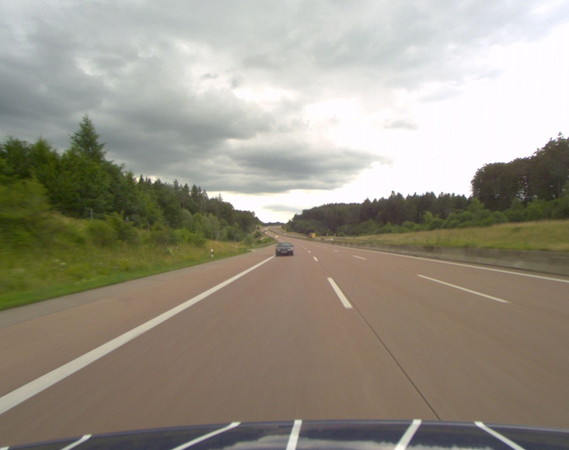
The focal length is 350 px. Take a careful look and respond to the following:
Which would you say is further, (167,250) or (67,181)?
(67,181)

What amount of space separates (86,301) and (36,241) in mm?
9229

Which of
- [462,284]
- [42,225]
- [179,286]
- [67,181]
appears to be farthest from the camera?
[67,181]

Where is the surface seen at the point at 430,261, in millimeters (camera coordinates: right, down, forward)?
(9358, 2356, 21987)

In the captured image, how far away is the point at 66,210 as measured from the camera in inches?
1345

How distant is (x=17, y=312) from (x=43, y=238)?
34.1 ft

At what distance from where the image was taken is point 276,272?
17582mm

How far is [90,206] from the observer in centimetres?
3492

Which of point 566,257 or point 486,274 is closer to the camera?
point 566,257

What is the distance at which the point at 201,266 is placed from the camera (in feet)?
79.8

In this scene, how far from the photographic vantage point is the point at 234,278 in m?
15.5

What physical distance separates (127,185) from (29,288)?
89.5 ft

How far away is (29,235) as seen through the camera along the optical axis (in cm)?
1720

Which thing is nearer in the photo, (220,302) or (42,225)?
(220,302)

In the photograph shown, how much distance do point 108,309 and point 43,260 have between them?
10.2 metres

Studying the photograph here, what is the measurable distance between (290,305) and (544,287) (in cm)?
778

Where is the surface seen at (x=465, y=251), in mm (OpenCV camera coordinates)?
(10494, 1570, 19757)

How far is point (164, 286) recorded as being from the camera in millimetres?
13677

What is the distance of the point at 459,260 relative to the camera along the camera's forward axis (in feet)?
66.6

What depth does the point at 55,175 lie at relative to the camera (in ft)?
107

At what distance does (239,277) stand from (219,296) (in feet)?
17.7

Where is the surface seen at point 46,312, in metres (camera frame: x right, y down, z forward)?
(-6.00, 2.25, 9.08)

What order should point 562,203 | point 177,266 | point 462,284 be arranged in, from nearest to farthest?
point 462,284 → point 177,266 → point 562,203
